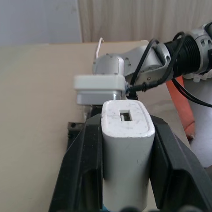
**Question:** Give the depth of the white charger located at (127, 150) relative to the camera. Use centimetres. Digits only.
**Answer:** 7.0

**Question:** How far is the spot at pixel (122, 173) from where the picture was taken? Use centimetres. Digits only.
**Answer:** 7.4

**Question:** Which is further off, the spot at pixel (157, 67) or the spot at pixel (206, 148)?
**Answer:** spot at pixel (206, 148)

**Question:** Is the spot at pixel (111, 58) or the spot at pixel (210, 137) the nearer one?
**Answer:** spot at pixel (111, 58)

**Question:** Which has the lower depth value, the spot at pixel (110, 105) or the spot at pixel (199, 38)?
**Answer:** spot at pixel (110, 105)

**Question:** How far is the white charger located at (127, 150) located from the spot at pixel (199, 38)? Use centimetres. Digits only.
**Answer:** 25.5

